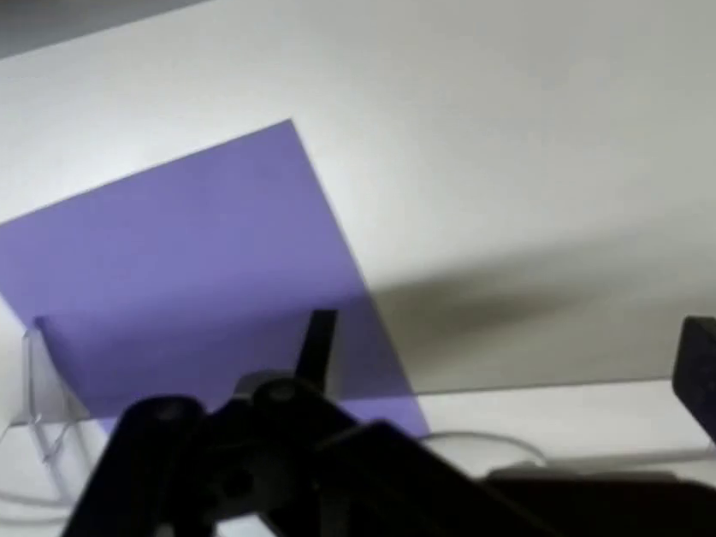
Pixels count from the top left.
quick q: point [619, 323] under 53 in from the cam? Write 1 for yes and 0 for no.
1
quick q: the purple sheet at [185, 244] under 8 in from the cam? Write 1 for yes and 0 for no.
0
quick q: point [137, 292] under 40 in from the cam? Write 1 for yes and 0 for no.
1
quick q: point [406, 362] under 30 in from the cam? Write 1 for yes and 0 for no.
1
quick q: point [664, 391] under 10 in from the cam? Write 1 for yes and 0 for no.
0
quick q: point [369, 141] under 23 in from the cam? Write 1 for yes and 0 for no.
1
